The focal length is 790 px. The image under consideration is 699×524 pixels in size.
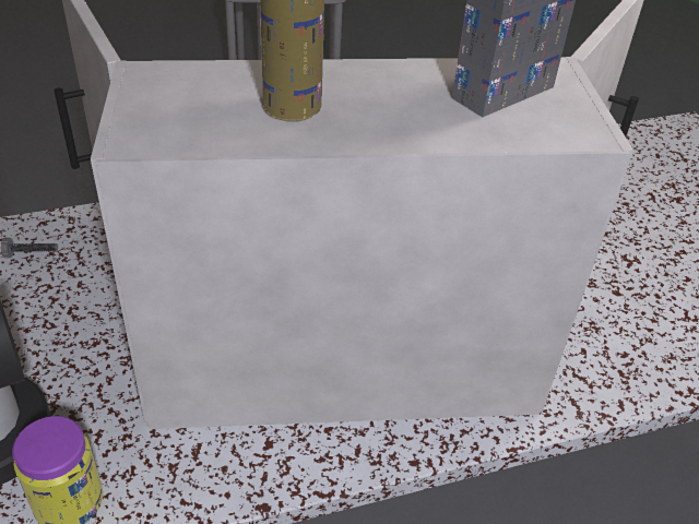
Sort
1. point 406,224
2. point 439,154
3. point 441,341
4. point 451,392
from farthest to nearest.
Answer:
point 451,392 > point 441,341 > point 406,224 > point 439,154

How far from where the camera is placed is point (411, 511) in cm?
178.3

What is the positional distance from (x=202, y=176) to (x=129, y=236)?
9.5cm

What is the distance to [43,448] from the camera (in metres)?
0.740

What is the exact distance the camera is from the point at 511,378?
884 mm

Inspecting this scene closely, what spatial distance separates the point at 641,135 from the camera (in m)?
1.397

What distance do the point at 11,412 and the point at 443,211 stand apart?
50.5cm

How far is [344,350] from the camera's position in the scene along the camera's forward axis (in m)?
0.829

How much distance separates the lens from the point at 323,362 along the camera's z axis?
2.752 ft

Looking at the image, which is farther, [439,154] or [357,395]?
[357,395]

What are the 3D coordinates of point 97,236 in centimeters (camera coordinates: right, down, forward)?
(-36.5, -3.7, 113.1)

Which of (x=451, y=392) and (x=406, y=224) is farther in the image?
(x=451, y=392)

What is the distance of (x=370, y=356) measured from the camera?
0.838m

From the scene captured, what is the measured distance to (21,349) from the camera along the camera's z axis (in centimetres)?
96.6

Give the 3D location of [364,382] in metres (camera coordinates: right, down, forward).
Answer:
(0.016, 0.132, 0.867)

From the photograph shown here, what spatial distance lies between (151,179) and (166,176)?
0.53 inches

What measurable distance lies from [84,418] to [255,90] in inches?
17.05
